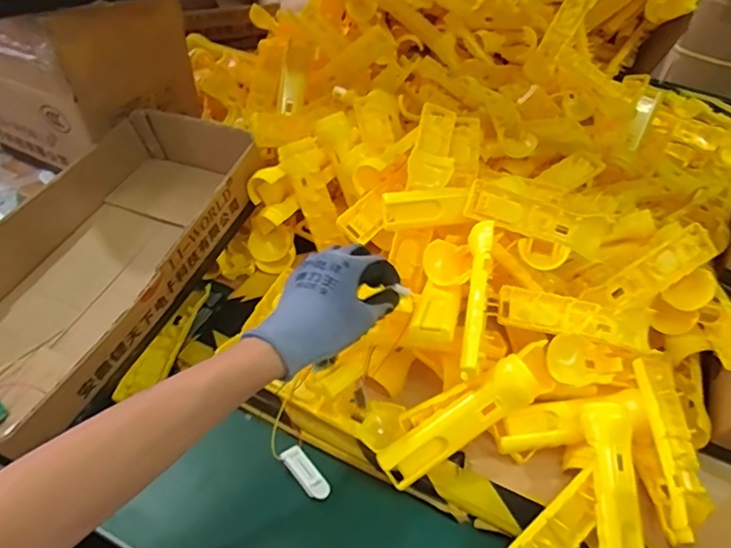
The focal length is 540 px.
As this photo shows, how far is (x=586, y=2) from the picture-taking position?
877mm

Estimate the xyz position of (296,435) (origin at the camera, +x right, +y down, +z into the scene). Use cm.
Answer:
(-7.0, 16.4, 54.6)

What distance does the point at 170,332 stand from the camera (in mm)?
609

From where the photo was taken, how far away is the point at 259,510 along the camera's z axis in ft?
1.652

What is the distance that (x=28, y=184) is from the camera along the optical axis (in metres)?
0.787

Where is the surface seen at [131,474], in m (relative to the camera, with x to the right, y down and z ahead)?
(-0.162, 0.139, 0.377)

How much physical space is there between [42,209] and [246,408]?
35.6 centimetres

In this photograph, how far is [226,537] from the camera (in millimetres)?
488

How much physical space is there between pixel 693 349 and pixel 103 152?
0.743 meters

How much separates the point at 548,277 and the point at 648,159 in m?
0.352

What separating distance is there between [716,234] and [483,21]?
54.9 cm

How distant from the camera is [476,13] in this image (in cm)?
94.6

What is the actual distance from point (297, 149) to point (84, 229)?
0.299m

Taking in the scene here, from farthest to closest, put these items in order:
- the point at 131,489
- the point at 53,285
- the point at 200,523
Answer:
the point at 53,285 > the point at 200,523 > the point at 131,489

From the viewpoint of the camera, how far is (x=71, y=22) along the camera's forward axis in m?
0.612

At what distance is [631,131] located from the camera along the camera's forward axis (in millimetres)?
788

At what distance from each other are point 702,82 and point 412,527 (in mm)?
2502

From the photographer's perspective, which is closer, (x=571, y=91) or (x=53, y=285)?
(x=53, y=285)

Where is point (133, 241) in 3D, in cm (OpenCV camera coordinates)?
(-28.7, -4.0, 67.0)

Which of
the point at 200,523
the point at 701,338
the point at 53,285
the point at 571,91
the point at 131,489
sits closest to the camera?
the point at 131,489

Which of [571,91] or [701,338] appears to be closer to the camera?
[701,338]

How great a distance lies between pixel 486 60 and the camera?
946mm

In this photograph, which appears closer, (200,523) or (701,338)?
(200,523)
